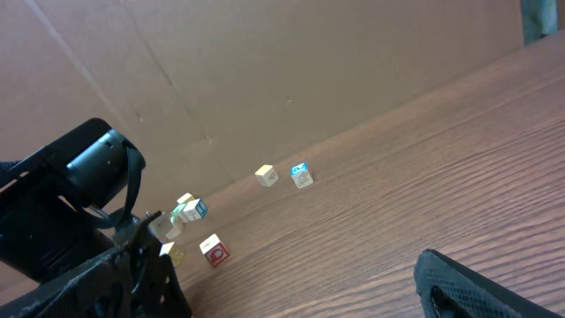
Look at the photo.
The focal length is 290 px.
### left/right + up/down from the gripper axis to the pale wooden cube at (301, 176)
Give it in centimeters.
Go 3.4 cm to the right and 16.3 cm down.

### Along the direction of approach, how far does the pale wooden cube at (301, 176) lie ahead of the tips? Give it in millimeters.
365 mm in the pointing direction.

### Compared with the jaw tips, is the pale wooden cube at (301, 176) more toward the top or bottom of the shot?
The pale wooden cube at (301, 176) is nearer the top of the shot than the jaw tips.

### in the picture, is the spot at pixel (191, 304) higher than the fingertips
No.

